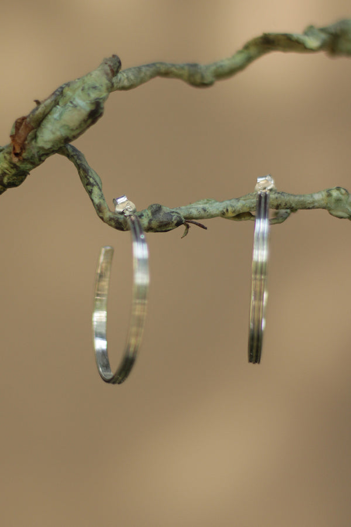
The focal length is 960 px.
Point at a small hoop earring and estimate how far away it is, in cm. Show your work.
Pixel: (259, 270)
Edges: (254, 363), (264, 177)
Size in the image = √((264 - 254)² + (363 - 177)²) = 186 px
Real size ≈ 3.2 cm
Depth = focal length × real size / size in the image = 960 × 3.2 / 186 = 16.5 cm
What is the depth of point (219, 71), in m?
0.18
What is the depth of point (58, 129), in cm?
16.2
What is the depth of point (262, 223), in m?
0.16
